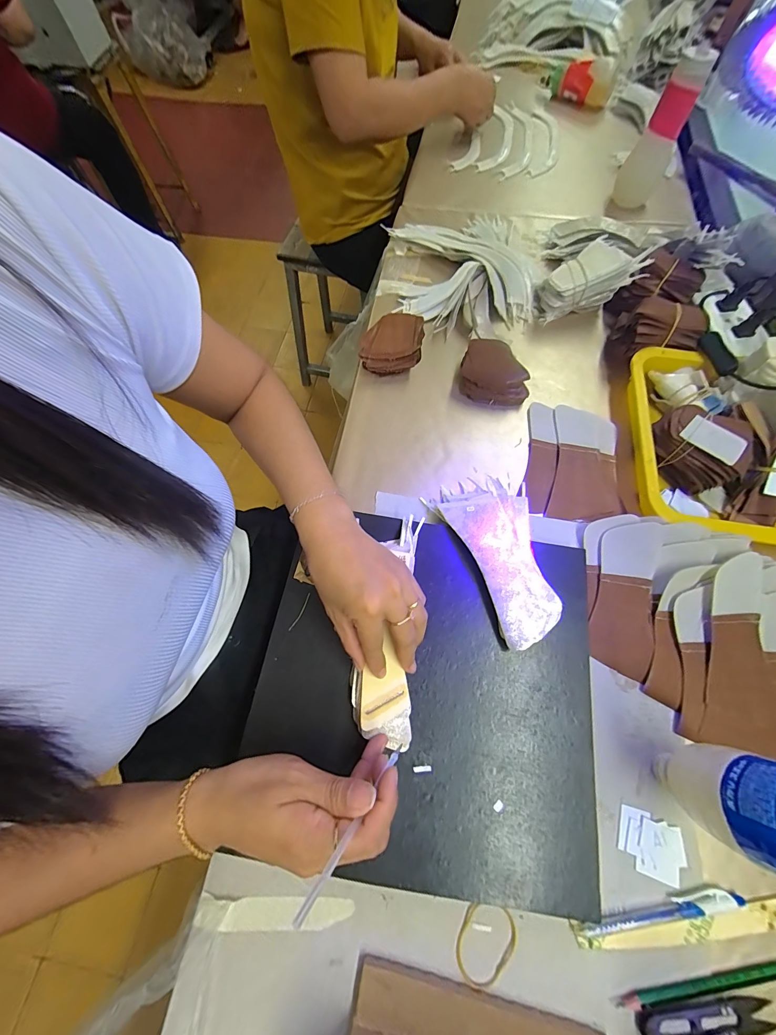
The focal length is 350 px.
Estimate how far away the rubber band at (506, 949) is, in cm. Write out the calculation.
Edges: (481, 903), (481, 990)
Physical size ≈ 6.8 cm
Size in pixels = 990 - 903 = 87 px
Depth = focal length × physical size / size in pixels = 350 × 6.8 / 87 = 27.4 cm
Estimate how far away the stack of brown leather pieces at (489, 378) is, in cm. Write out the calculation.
Edges: (456, 378), (530, 378)
Physical size ≈ 9.9 cm
Size in pixels = 530 - 456 = 74 px
Depth = focal length × physical size / size in pixels = 350 × 9.9 / 74 = 46.8 cm
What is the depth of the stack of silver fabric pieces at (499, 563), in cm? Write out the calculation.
Edges: (461, 486), (545, 637)
Physical size ≈ 18.5 cm
Size in pixels = √((545 - 461)² + (637 - 486)²) = 173 px
Depth = focal length × physical size / size in pixels = 350 × 18.5 / 173 = 37.4 cm
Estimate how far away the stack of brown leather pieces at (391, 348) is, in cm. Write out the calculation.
Edges: (360, 344), (422, 344)
Physical size ≈ 8.7 cm
Size in pixels = 422 - 360 = 62 px
Depth = focal length × physical size / size in pixels = 350 × 8.7 / 62 = 49.1 cm
